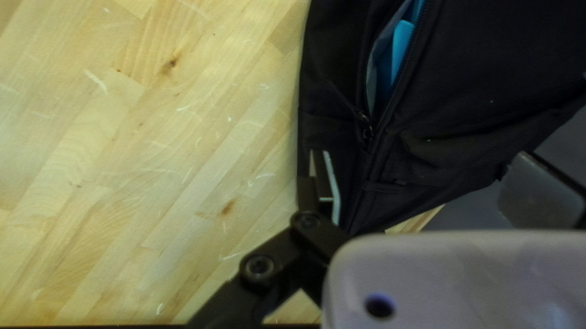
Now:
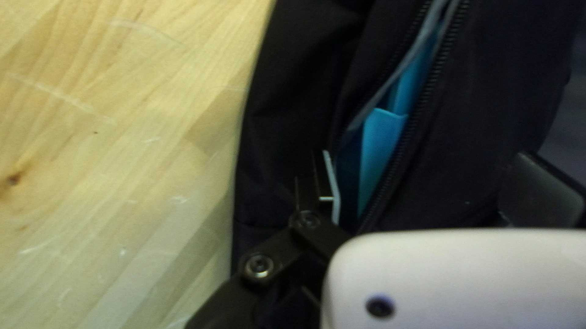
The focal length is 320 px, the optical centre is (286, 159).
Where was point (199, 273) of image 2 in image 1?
[277, 143]
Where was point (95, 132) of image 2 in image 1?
[214, 34]
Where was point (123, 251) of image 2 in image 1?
[229, 118]
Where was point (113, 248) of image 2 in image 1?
[224, 115]
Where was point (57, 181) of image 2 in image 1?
[194, 66]
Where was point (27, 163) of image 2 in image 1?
[179, 53]
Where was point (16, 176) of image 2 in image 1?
[174, 61]
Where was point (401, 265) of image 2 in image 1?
on the gripper
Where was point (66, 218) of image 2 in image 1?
[198, 91]
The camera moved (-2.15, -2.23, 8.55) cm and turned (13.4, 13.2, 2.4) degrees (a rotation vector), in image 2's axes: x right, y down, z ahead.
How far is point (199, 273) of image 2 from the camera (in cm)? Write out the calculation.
Match in image 1: (277, 143)
Lens distortion: small
Without the rotation = (277, 143) rotated by (-13.4, -13.2, -2.4) degrees = (201, 222)
Parallax in y = 222 - 273 = -51 px
Pixels from centre = 222 - 159 = 63 px
Depth = (focal length · move down - pixels from centre · move ahead) / parallax = (320 · (-2.23) - 63 · 8.55) / (-51) = (-713.6 - 538.65) / (-51) = -1252.25 / (-51) = 24.6 cm
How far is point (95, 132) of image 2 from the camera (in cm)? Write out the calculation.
Match in image 1: (214, 34)
Lens distortion: small
Without the rotation = (214, 34) rotated by (-13.4, -13.2, -2.4) degrees = (134, 113)
Parallax in x = 134 - 95 = 39 px
Pixels from centre = 134 - 286 = -152 px
Depth = (focal length · move right - pixels from centre · move ahead) / parallax = (320 · (-2.15) - (-152) · 8.55) / 39 = (-688 - (-1299.6)) / 39 = 611.6 / 39 = 15.7 cm
